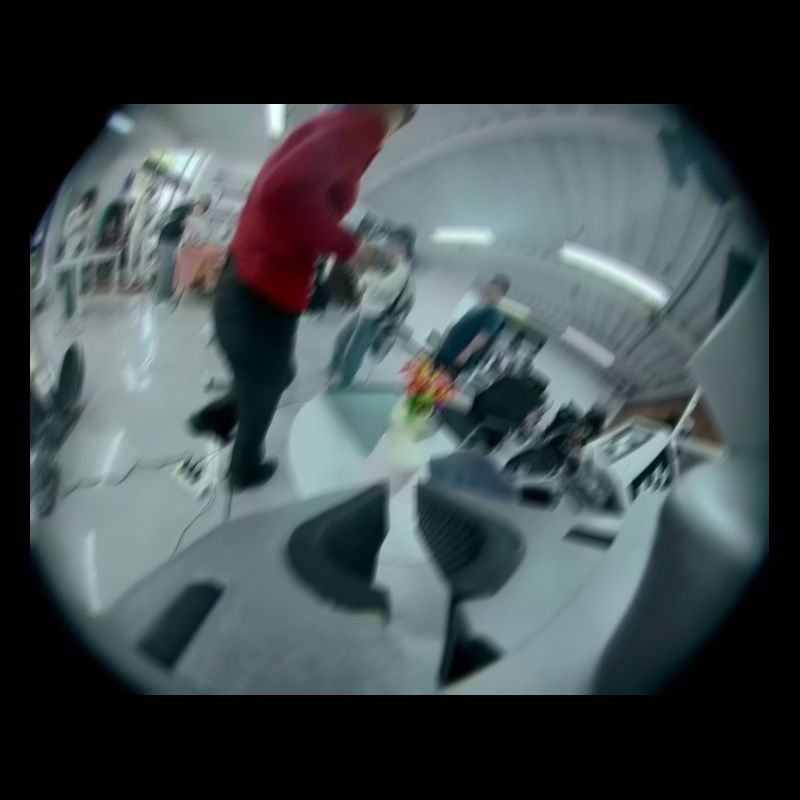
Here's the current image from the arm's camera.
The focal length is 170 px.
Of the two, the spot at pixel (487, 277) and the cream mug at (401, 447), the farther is the spot at pixel (487, 277).
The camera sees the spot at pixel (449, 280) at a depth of 13.1 ft.
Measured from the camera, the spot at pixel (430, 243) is 10.1 ft away.
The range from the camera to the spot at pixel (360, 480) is 0.9 ft.
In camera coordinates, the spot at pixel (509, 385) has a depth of 4.6 ft.
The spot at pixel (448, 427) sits 3.7 ft from the camera.
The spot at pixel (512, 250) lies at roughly 6.5 ft from the camera.
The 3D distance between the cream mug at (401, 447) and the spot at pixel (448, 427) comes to 3.0 ft.
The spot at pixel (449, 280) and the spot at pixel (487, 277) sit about 3.3 ft from each other.
